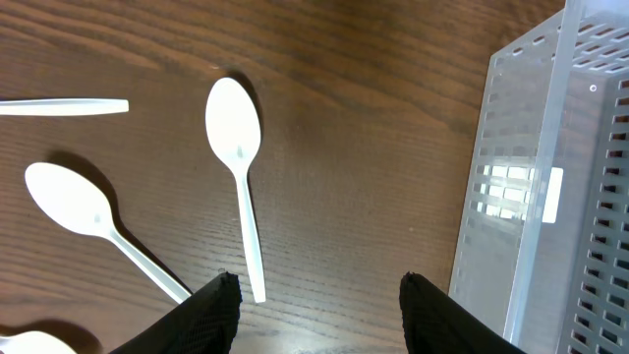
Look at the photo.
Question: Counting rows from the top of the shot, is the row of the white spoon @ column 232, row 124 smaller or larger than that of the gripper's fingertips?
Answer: The row number is smaller for the white spoon @ column 232, row 124.

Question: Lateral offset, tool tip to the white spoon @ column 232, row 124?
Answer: For the white spoon @ column 232, row 124: 0.061 metres to the left.

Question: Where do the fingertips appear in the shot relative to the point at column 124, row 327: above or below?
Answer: In the shot, the fingertips are above the point at column 124, row 327.

